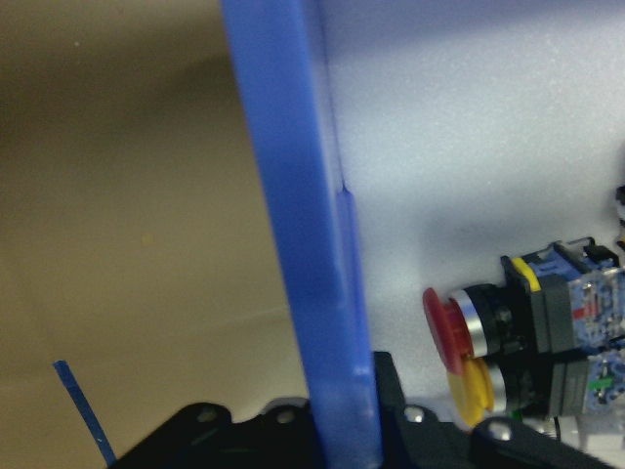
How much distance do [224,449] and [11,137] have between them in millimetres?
248

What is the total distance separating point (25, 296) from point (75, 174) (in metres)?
0.095

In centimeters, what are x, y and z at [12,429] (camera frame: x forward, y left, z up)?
(33.9, 22.9, -14.7)

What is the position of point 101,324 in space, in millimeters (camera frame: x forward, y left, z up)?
(310, 148, -62)

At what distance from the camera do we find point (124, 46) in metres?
0.251

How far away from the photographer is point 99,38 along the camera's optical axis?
25.0cm

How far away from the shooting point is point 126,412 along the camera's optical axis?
1.102 feet

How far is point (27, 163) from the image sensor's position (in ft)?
0.892

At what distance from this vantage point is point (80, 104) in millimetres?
261

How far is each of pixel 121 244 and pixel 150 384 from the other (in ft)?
0.357

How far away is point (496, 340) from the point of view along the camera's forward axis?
0.578ft

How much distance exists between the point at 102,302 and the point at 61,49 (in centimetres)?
15.8

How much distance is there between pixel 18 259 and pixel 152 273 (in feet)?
0.283

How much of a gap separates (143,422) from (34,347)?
0.310 ft

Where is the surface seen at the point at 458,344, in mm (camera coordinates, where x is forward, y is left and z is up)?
(178, -56, -43)

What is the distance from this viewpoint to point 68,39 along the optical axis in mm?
249

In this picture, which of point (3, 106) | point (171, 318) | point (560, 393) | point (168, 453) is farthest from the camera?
point (171, 318)

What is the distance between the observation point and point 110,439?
1.127ft

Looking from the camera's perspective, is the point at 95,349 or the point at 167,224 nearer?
the point at 167,224

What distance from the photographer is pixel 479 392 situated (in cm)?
18.4

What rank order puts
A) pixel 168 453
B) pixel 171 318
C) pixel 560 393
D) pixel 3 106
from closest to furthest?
pixel 168 453, pixel 560 393, pixel 3 106, pixel 171 318

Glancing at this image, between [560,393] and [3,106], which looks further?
[3,106]

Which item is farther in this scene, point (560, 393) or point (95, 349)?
point (95, 349)
